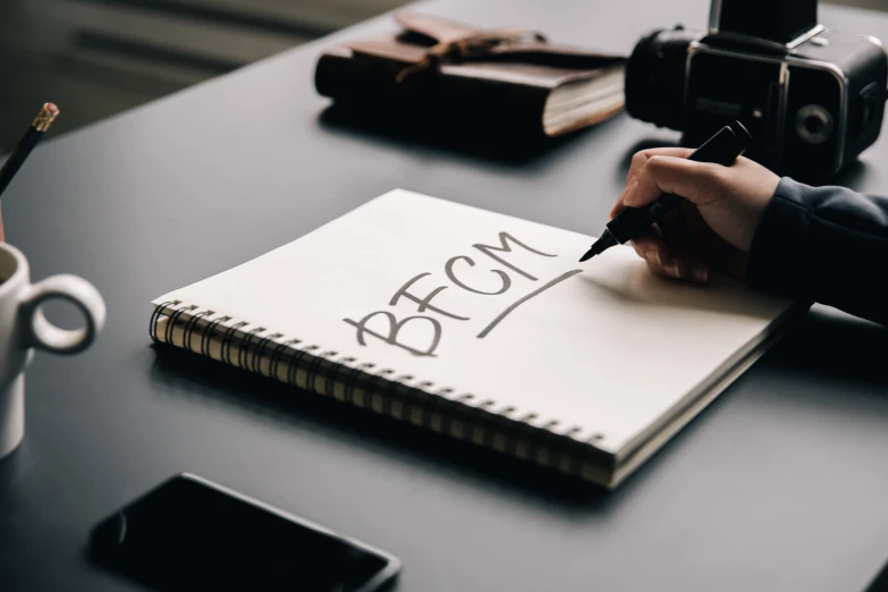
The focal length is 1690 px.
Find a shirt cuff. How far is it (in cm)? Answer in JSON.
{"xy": [783, 244], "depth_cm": 74.1}
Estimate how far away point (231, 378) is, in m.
0.697
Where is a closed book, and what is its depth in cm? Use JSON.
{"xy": [474, 78], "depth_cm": 95.5}
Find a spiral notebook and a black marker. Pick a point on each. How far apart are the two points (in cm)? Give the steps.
Spiral notebook: pixel (482, 330), depth ≈ 69.3 cm
Black marker: pixel (661, 205), depth ≈ 76.3 cm
Difference across the image ≈ 9.9 cm
Depth difference = 76.3 - 69.3 = 7.0 cm
Distance = √(difference across the image² + depth difference²) = √(9.9² + 7.0²) = 12.1 cm
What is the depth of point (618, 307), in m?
0.720
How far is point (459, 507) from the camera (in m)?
0.625
